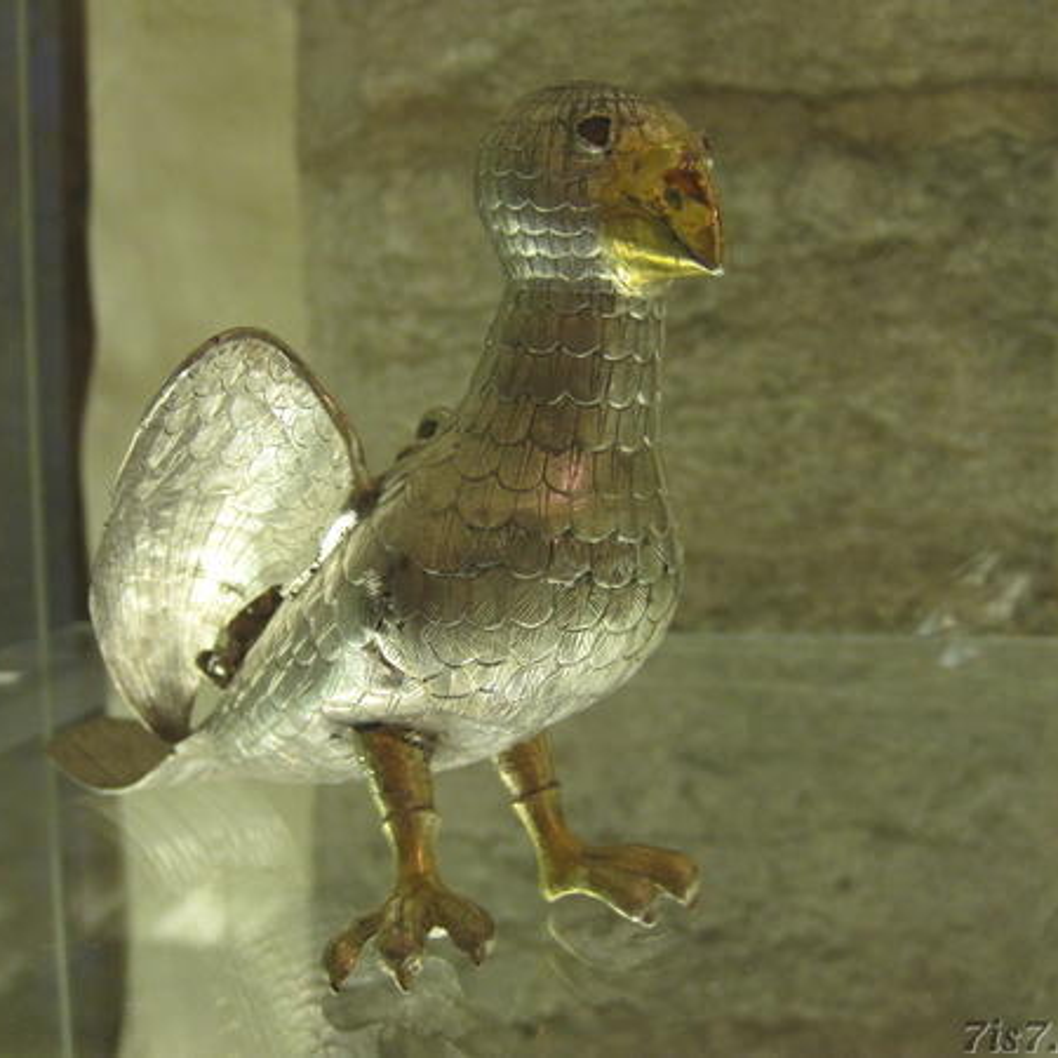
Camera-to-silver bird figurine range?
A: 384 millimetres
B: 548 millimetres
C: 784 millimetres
A
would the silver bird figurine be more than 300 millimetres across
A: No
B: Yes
A
